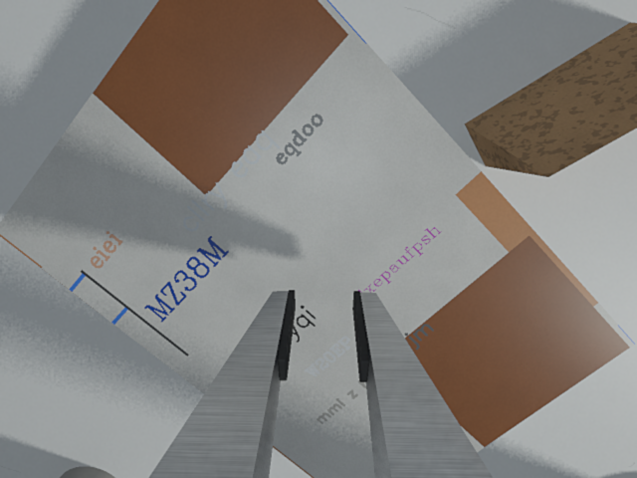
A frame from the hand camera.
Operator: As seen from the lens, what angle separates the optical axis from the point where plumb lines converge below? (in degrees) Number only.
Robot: 16
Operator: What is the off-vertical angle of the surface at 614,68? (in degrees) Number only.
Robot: 25
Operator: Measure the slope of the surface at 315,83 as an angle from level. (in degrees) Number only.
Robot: 0
